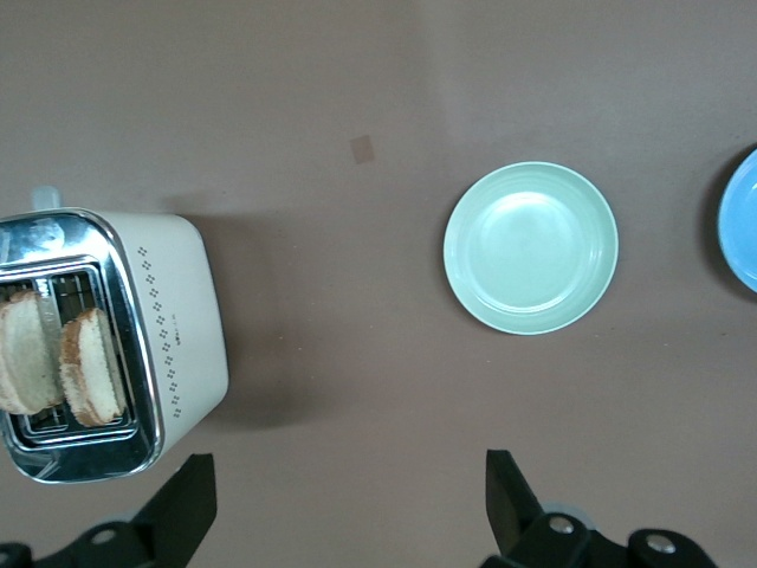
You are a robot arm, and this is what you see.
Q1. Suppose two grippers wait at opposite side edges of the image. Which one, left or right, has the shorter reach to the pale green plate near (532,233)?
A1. right

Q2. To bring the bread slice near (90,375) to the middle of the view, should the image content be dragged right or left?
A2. right

